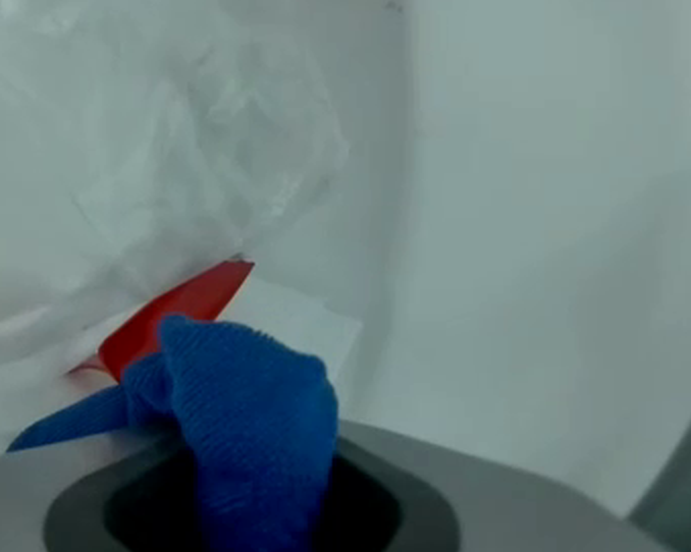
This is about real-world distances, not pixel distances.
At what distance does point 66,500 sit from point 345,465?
6.9 centimetres

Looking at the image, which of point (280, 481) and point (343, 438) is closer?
point (280, 481)

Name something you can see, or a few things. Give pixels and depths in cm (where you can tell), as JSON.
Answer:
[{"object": "cloth", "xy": [251, 412], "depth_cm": 6.9}, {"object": "plastic-wrapped water bottle", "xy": [7, 98]}]

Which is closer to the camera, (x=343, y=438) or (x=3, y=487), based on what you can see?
(x=3, y=487)

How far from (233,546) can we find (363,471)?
0.039m

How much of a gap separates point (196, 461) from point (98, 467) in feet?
0.083

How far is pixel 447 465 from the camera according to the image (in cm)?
7.7

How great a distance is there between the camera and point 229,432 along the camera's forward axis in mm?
66

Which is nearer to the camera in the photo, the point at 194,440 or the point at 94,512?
the point at 94,512

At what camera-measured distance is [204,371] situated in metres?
0.070

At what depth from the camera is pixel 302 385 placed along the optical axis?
3.11 inches

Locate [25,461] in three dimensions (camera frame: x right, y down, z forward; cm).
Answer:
(-7.4, 4.9, 4.2)

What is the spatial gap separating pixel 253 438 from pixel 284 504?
19 mm

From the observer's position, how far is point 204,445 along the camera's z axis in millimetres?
65

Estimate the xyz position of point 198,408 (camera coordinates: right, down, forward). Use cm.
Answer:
(-3.4, 3.3, 6.6)

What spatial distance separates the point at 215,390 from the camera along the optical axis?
0.069 metres

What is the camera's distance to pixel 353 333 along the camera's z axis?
0.223 meters

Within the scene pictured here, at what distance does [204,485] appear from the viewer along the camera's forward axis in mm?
64
